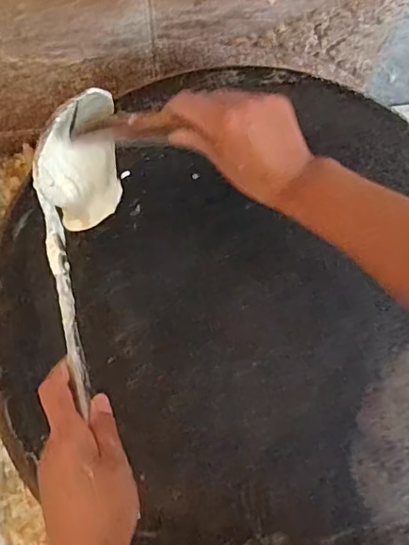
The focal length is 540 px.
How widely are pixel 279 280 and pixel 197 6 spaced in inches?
14.05

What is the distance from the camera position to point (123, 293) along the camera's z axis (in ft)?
1.81

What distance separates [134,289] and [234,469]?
19.5cm

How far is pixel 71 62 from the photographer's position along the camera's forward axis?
0.69 metres

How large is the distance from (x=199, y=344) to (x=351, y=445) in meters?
0.17

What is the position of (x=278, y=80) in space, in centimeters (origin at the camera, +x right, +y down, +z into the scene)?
(8.9, -23.2, 63.4)

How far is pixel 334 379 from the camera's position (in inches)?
21.09

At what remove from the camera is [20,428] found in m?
0.52

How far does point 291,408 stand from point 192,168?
266 mm

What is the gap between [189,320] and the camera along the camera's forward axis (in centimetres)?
54.4

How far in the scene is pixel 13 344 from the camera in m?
0.54

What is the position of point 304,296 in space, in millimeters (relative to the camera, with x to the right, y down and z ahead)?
(99, 22, 542)

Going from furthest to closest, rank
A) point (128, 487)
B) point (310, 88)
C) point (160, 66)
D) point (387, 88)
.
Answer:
1. point (387, 88)
2. point (160, 66)
3. point (310, 88)
4. point (128, 487)

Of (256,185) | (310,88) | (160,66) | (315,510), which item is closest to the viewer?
(256,185)

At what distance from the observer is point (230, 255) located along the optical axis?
0.55 m

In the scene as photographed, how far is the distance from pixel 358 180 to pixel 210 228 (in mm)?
177

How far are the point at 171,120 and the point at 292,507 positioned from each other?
0.36 m

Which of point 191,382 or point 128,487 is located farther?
point 191,382

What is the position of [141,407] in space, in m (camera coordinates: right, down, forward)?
(-0.060, 0.126, 0.529)

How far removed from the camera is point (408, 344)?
0.55m

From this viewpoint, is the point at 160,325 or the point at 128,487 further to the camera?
the point at 160,325

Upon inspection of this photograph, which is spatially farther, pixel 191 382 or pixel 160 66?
pixel 160 66

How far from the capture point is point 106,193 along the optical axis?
56.2 centimetres
